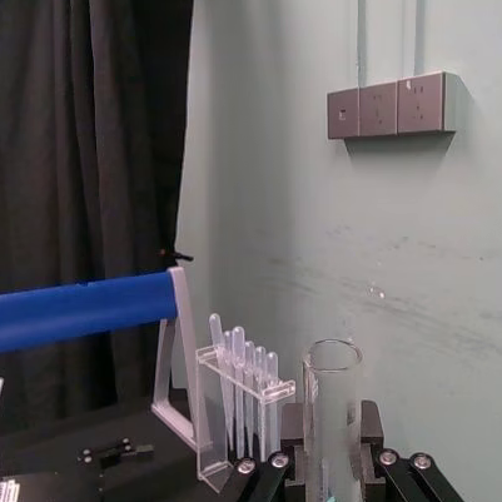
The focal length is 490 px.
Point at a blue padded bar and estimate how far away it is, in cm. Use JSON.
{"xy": [18, 321], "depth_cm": 61.0}
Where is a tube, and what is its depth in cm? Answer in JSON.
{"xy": [322, 430], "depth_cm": 14.5}
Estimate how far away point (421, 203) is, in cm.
82.5
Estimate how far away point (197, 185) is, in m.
1.488
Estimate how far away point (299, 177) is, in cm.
108.2
